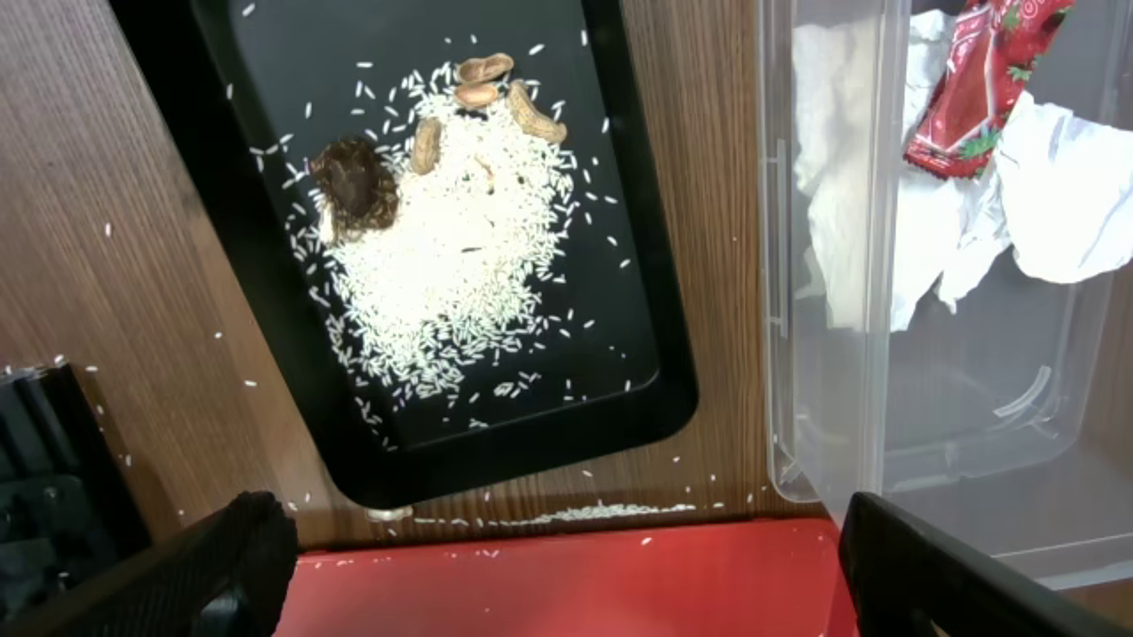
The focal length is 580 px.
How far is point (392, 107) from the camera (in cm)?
26.7
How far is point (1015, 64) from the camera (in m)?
0.26
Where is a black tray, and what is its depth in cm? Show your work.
Location: (285, 52)
Edge pixels: (231, 258), (651, 169)
Size in the image = √((651 − 231)² + (258 − 169)²) = 429 px
Actual size ≈ 19.7 cm
Distance = focal length × actual size / size in the image = 580 × 19.7 / 429 = 26.6 cm
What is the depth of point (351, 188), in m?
0.28
